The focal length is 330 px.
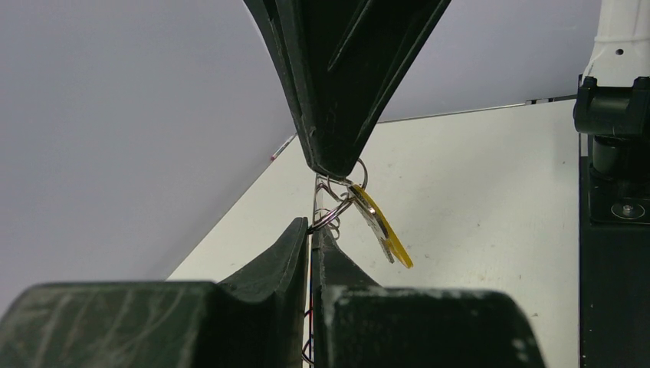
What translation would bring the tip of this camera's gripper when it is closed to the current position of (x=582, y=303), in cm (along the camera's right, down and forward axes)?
(28.1, 10.5, 19.9)

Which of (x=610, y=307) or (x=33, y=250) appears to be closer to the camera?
(x=610, y=307)

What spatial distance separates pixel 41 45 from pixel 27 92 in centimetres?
8.6

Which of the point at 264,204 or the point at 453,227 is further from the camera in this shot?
the point at 264,204

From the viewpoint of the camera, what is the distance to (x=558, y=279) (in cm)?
37.9

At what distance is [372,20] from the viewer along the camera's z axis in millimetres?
113

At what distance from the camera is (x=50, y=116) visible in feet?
1.894

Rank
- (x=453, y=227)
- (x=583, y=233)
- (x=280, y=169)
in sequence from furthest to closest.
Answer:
(x=280, y=169) > (x=453, y=227) > (x=583, y=233)

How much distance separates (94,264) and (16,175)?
8.07 inches

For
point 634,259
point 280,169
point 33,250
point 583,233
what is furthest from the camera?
point 280,169

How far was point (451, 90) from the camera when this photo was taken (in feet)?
2.615

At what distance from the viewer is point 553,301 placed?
0.363m

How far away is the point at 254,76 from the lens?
0.948 m

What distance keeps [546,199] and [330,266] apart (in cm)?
49.9

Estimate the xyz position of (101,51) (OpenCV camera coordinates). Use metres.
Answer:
(-0.430, -0.265, 0.636)

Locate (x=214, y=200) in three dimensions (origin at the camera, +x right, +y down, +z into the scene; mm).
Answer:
(-280, 31, 853)

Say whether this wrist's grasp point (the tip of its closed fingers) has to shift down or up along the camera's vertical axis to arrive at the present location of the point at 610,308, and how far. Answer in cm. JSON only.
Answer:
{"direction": "down", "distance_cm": 10.5}

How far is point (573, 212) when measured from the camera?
438 mm

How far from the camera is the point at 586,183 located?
456 millimetres

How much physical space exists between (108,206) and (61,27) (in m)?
0.332

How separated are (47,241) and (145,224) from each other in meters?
0.170

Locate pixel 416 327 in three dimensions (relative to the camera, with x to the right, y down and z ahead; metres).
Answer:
(0.009, 0.013, 0.031)

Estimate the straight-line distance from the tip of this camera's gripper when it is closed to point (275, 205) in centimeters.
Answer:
62.7

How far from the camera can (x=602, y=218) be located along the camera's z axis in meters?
0.405

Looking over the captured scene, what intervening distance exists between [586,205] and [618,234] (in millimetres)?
55

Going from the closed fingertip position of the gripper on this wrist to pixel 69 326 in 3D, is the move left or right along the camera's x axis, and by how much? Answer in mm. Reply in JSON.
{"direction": "left", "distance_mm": 19}

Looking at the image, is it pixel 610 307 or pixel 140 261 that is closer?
pixel 610 307
